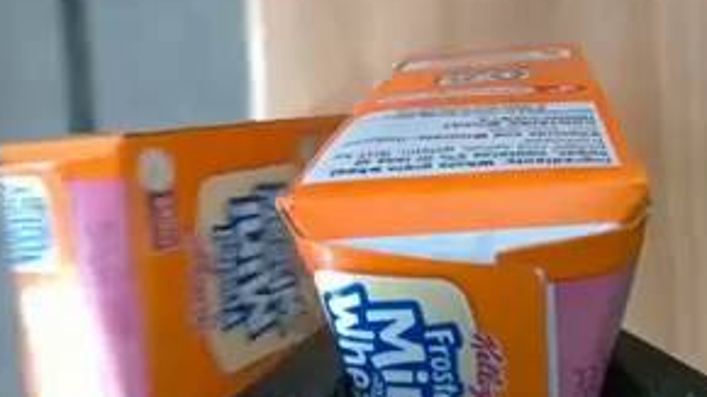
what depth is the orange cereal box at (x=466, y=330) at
Close to 8.0 centimetres.
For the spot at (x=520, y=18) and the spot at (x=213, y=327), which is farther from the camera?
The spot at (x=520, y=18) lies farther out.
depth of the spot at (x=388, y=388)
Close to 8.5 centimetres.
